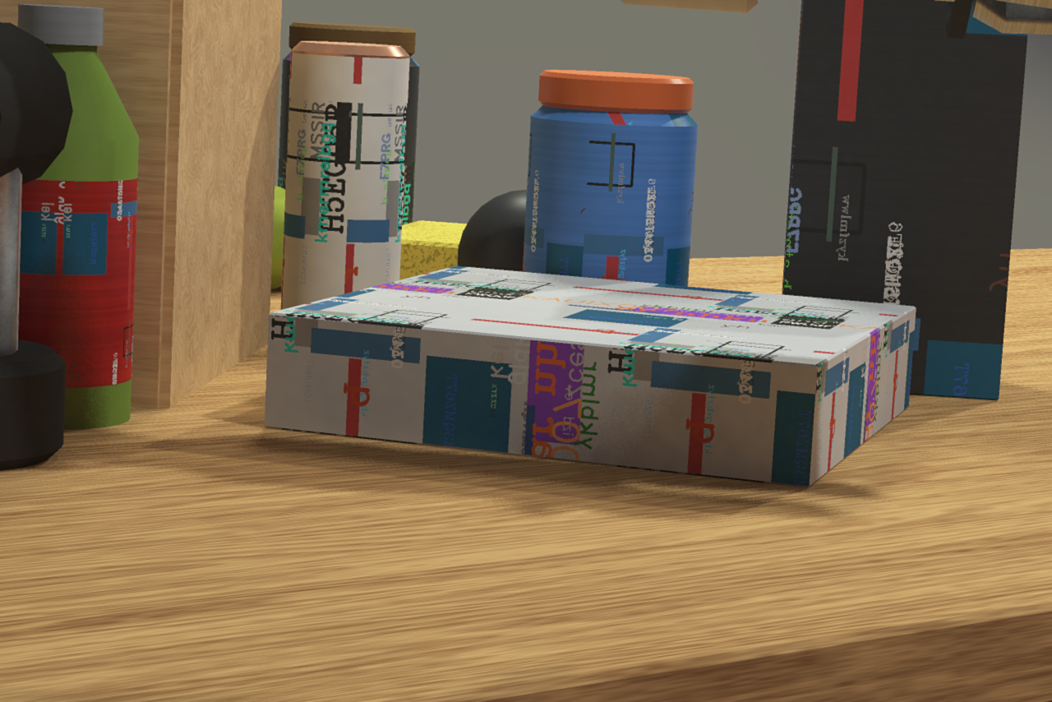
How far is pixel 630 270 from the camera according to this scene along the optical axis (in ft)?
3.574

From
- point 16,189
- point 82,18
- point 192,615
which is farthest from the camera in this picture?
point 82,18

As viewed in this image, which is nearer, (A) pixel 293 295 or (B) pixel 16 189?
(B) pixel 16 189

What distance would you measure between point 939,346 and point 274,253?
378 mm

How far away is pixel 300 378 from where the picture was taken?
91.7cm

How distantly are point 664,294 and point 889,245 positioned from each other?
4.23 inches

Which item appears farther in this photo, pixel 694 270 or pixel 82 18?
pixel 694 270

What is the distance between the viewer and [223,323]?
3.413ft

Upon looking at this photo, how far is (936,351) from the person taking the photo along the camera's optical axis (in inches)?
42.58

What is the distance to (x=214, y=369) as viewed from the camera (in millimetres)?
1029

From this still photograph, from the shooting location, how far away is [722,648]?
2.109 feet

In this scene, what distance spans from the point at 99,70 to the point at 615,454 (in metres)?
0.227

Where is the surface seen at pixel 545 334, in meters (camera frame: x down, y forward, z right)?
(-0.006, 0.898, 0.007)

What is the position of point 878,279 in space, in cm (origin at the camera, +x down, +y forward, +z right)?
(-3.0, 108.0, 14.9)

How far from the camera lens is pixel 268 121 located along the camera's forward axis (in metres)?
1.107

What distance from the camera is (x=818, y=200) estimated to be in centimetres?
107.8

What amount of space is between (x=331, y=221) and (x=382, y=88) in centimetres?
6.3
